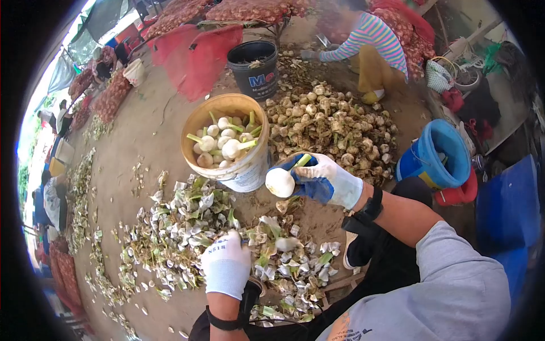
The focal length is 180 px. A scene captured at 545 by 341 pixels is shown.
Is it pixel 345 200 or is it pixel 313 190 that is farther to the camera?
pixel 313 190

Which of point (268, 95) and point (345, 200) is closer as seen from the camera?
point (345, 200)

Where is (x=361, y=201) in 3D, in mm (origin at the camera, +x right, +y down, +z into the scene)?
(147, 52, 314)

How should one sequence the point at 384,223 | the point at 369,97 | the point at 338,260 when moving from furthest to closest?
the point at 369,97
the point at 338,260
the point at 384,223

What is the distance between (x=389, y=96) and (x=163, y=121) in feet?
5.696

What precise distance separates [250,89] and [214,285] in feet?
3.286

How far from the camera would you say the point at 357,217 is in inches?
12.83

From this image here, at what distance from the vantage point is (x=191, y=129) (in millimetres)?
590

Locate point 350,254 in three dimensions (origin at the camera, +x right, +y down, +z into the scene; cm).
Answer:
(26.5, 32.2, 62.6)

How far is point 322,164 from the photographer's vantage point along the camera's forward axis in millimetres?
322

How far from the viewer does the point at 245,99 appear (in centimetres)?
62.4

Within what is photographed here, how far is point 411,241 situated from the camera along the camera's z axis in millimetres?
280

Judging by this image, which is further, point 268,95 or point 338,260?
point 268,95

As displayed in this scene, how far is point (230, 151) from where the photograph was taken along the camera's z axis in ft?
1.741

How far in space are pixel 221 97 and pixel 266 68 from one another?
36.9 centimetres

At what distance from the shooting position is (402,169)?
80.2 centimetres

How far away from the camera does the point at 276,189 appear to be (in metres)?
0.301

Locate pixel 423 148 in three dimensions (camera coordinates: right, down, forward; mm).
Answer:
(608, -116, 587)

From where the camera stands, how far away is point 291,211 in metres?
0.812

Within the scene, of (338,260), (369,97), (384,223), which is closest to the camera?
(384,223)

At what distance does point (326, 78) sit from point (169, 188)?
133.0cm

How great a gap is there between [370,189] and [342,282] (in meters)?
0.614

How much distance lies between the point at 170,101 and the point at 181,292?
1.424 m
